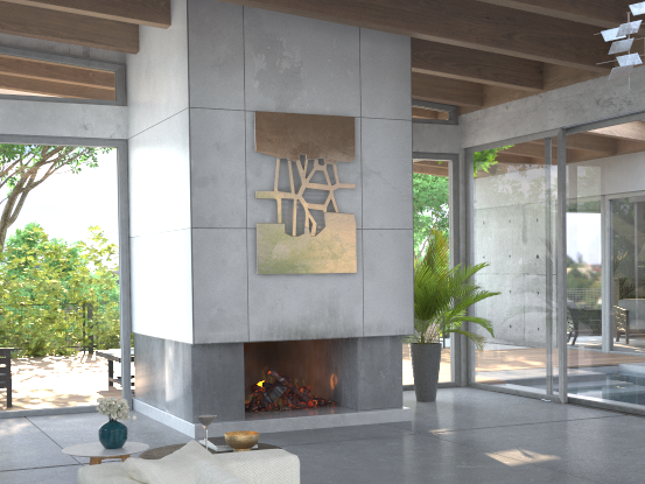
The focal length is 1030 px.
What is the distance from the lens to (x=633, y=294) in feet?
30.8

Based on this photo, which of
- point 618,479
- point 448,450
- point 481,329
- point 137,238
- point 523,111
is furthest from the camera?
point 481,329

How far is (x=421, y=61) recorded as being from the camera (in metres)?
9.87

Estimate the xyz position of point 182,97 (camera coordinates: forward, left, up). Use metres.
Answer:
(8.60, 1.14, 1.18)

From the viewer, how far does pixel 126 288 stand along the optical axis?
406 inches

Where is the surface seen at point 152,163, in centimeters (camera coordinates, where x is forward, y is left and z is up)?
(951, 155, 70)

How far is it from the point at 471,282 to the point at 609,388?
1.95 m

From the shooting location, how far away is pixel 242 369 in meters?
8.68

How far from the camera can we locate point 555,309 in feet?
33.8

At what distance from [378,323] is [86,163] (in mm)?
3370

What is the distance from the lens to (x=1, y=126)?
9.88m

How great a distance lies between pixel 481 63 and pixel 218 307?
369 centimetres

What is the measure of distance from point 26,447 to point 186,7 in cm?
372

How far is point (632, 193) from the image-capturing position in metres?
9.42

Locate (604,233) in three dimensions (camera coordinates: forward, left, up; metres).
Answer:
(9.77, -2.68, 0.08)

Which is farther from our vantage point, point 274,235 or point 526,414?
point 526,414

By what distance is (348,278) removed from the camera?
8.96 metres

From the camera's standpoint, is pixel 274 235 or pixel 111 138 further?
pixel 111 138

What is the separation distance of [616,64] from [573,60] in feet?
1.51

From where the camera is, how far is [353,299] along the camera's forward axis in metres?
8.98

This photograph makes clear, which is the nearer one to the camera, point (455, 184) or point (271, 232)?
point (271, 232)

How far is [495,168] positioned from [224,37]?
3947 mm

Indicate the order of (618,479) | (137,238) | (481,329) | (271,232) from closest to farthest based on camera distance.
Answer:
1. (618,479)
2. (271,232)
3. (137,238)
4. (481,329)
